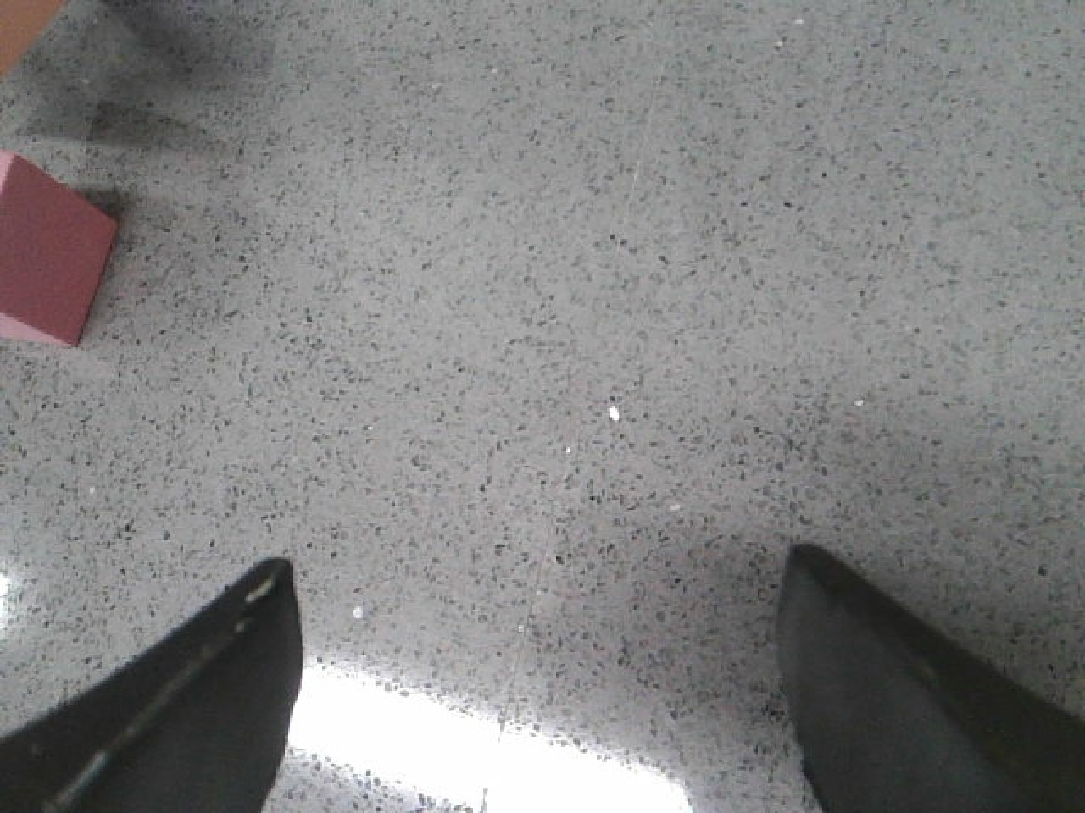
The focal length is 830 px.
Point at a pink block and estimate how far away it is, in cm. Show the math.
Location: (55, 236)
Endpoints: (58, 183), (58, 342)
Apparent span = 342 - 183 = 159 px
True span ≈ 6.4 cm
Depth = focal length * true span / apparent span = 830 * 6.4 / 159 = 33.4 cm
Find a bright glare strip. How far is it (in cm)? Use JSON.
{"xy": [397, 735], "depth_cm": 28.5}
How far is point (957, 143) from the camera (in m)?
0.31
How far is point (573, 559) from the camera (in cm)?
29.0
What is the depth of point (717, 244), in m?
0.32
